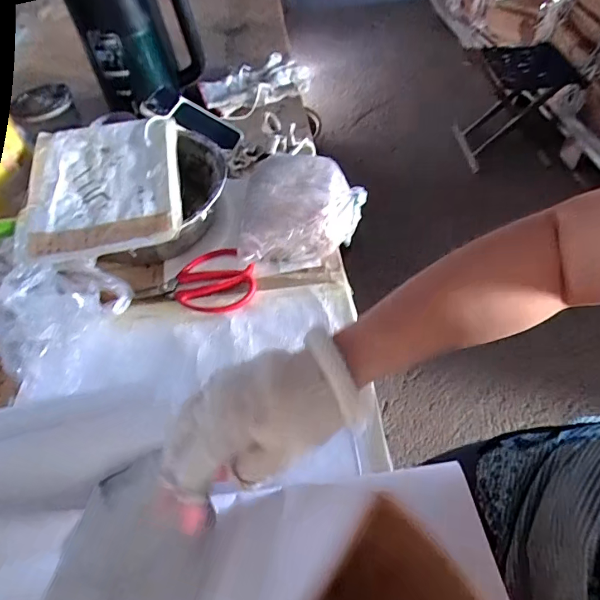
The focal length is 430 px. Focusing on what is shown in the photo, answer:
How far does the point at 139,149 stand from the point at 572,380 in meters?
1.094

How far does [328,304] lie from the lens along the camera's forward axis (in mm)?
495

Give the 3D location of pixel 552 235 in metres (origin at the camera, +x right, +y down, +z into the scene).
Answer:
(0.172, -0.044, 0.295)

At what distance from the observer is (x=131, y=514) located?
0.331 m

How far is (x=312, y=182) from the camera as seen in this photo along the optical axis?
20.91 inches

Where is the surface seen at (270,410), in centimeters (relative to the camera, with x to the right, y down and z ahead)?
(-1.8, 6.7, 26.5)

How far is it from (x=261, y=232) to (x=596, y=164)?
193.0 cm

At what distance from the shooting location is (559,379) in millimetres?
1077

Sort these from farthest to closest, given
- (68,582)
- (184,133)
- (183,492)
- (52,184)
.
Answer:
1. (184,133)
2. (52,184)
3. (68,582)
4. (183,492)

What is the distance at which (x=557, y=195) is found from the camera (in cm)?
188.1

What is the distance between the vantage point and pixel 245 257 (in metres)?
0.514

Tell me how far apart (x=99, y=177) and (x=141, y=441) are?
33.6 centimetres

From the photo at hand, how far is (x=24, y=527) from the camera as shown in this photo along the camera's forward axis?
0.315m

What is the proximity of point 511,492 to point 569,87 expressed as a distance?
1.974m

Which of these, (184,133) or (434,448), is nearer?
(184,133)

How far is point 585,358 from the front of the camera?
1.057 metres

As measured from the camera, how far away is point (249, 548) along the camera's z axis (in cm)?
33.8

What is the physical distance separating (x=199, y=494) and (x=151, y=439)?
104mm

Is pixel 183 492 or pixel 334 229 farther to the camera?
pixel 334 229

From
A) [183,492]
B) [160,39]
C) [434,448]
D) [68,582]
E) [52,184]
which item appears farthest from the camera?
[434,448]

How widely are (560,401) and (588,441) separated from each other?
0.801 m

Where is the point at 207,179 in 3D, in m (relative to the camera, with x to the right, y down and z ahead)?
(-0.127, -0.164, 0.593)

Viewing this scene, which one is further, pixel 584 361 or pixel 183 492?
pixel 584 361
